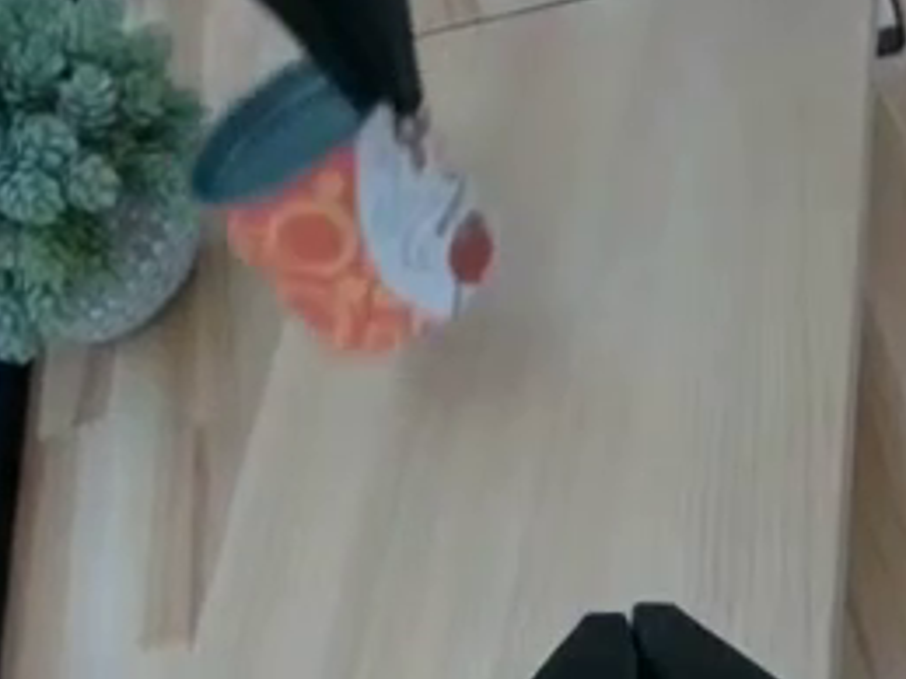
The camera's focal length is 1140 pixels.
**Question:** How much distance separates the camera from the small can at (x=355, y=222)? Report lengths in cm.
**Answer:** Somewhere near 27.7 cm.

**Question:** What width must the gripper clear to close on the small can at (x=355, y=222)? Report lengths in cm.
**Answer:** Something like 5.2 cm.

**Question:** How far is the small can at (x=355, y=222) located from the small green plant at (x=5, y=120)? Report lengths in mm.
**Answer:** I'd say 202 mm.

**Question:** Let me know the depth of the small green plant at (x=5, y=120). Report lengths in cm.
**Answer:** I'd estimate 40.4 cm.

